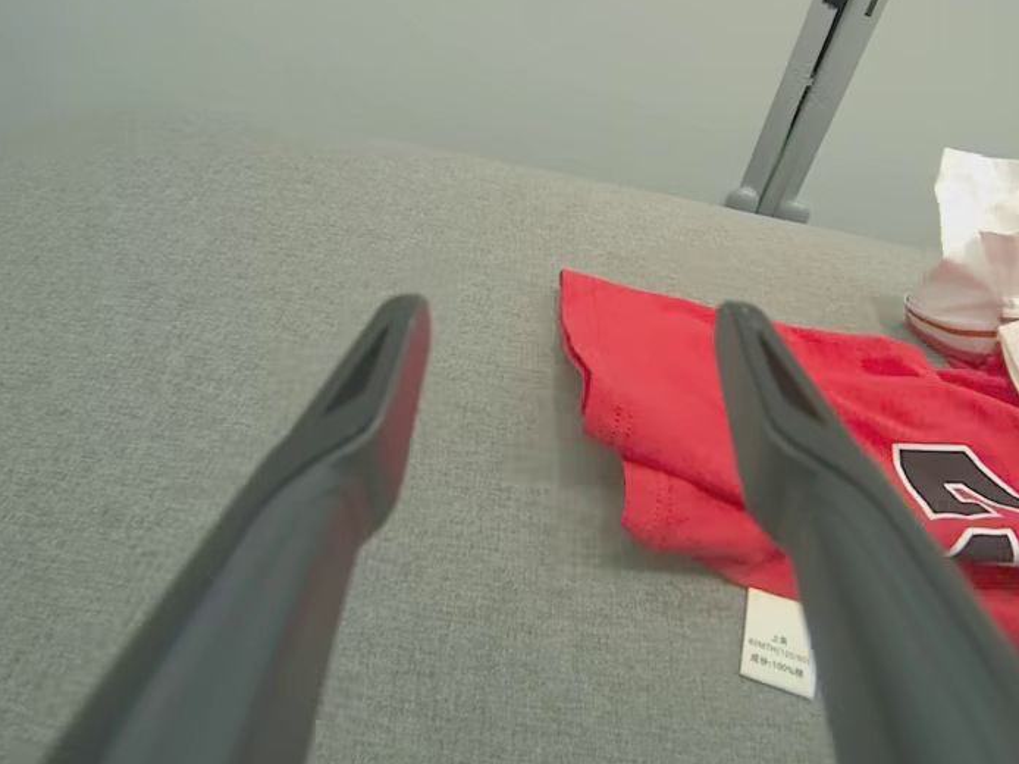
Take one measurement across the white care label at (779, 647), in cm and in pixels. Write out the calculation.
True span ≈ 2.9 cm
Edge pixels: (776, 686), (785, 598)
Span in pixels = √((785 - 776)² + (686 - 598)²) = 88 px
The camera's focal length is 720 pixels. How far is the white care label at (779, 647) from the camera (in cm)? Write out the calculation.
Depth = focal length · true span / span in pixels = 720 · 2.9 / 88 = 23.7 cm
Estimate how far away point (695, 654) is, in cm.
23.6
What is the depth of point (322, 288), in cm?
34.2
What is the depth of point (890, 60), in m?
0.793
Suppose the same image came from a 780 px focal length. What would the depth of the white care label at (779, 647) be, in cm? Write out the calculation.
Depth = focal length · true span / span in pixels = 780 · 2.9 / 88 = 25.7 cm
